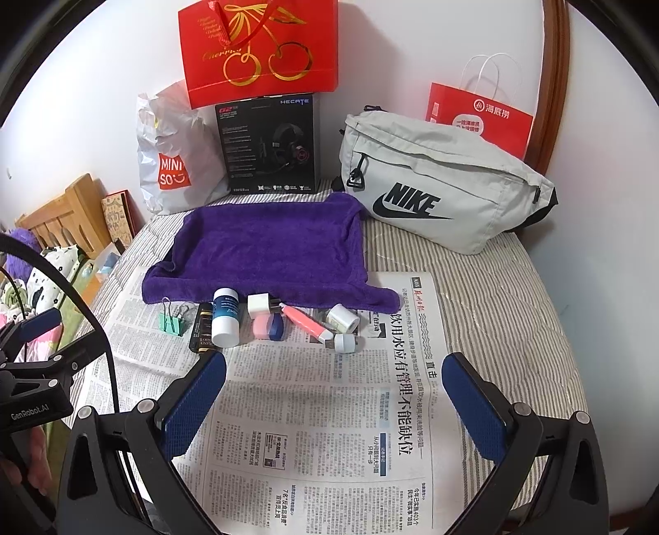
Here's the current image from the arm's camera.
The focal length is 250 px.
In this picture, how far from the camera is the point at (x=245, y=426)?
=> about 23 centimetres
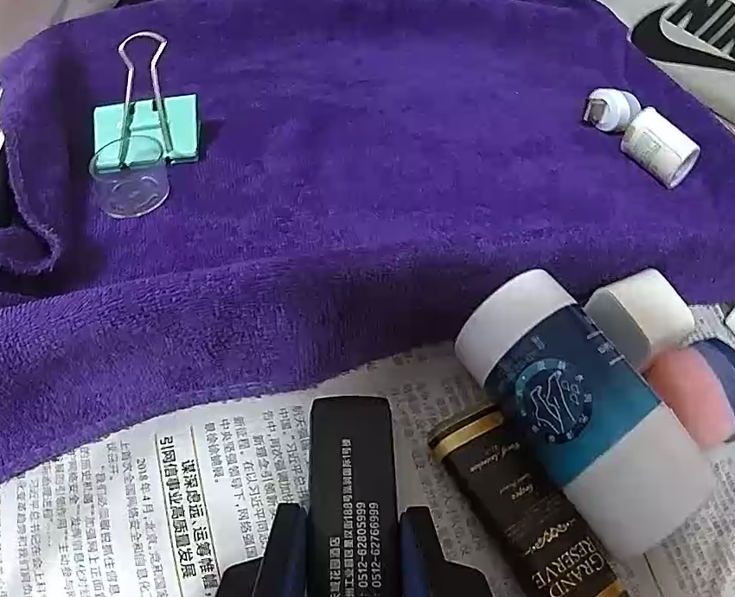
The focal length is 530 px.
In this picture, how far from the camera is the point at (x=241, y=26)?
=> about 25 centimetres
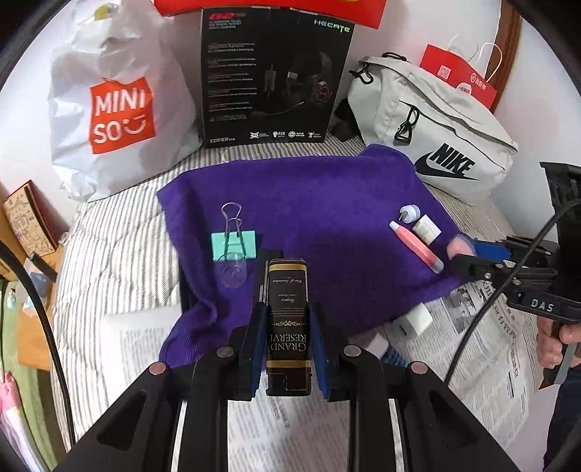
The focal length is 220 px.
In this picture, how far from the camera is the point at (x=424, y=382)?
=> about 6 centimetres
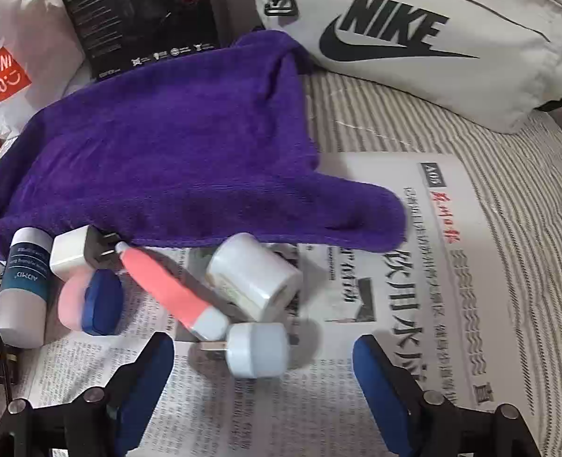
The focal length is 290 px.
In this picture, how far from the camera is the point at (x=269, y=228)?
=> about 14 centimetres
